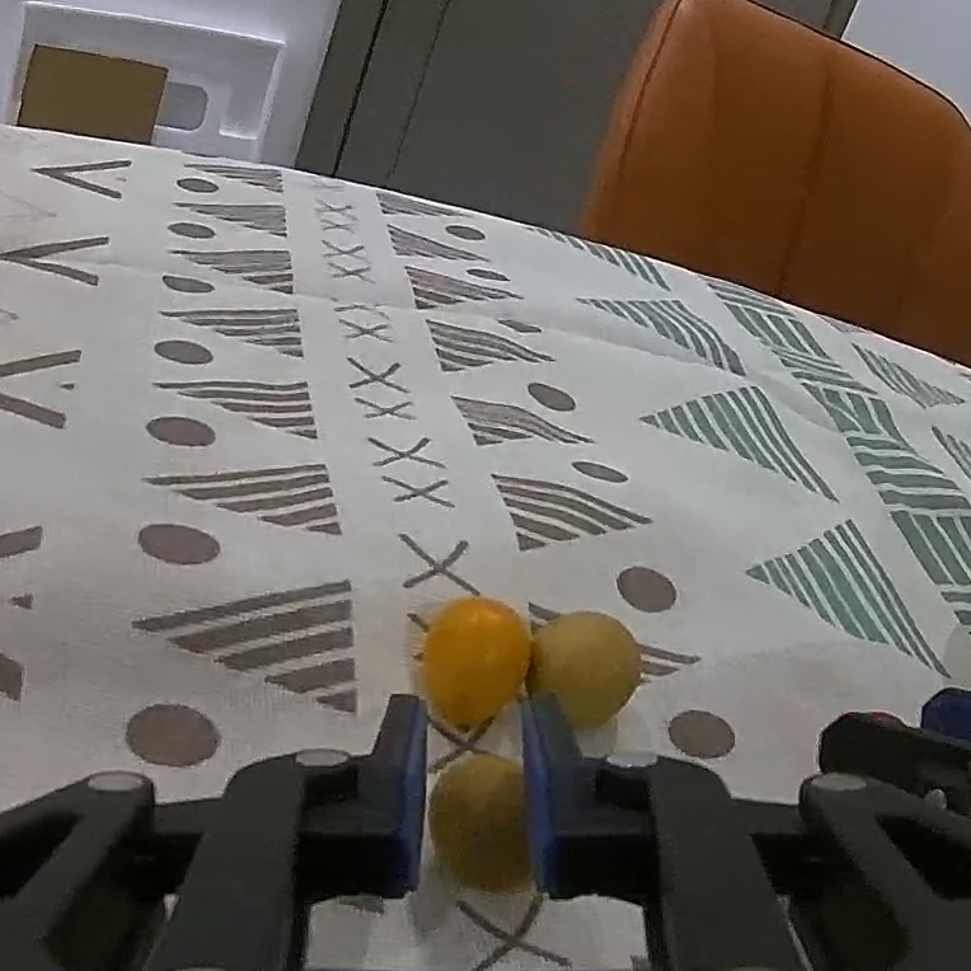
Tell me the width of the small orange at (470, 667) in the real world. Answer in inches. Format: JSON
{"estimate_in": 0.9}
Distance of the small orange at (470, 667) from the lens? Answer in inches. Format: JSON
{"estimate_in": 7.8}
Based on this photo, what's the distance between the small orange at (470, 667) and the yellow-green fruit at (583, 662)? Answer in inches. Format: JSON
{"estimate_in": 1.0}
